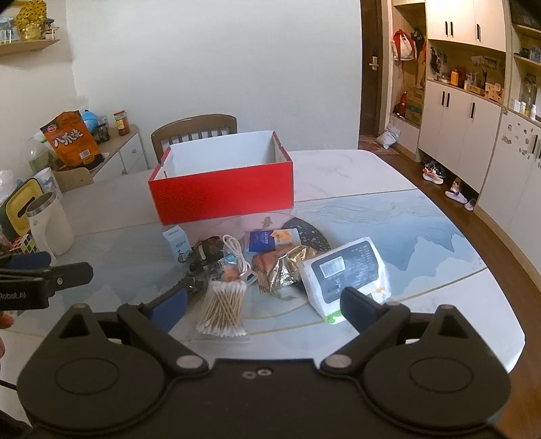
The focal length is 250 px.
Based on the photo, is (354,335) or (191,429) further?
(354,335)

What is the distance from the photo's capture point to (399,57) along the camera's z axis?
81.65 inches

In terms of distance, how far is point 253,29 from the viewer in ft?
3.155

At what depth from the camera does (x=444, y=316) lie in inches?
2.78

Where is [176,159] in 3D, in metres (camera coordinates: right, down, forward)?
(-0.233, -0.187, 0.613)

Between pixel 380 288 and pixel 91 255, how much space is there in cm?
54.3

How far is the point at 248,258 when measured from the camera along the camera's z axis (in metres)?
0.407

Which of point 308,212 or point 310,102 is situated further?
point 310,102

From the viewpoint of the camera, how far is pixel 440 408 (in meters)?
0.033

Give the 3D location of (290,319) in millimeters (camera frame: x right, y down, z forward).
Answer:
(33, 118, 321)

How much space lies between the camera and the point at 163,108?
1155 millimetres

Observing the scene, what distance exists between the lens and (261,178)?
0.462 m

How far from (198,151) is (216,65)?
0.784m

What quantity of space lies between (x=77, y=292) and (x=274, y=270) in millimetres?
365

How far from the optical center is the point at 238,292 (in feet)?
1.080

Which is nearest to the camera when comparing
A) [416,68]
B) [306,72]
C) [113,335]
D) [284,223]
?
[113,335]

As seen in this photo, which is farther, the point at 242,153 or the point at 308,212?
the point at 242,153

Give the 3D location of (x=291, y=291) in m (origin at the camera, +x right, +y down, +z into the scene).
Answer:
(0.038, 0.088, 0.355)

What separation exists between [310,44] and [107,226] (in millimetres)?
1258

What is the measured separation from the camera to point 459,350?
0.050 metres

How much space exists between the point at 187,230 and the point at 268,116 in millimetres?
1025

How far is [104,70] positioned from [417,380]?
1.549 metres

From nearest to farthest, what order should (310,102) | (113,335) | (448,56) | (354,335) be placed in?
(113,335) → (354,335) → (310,102) → (448,56)
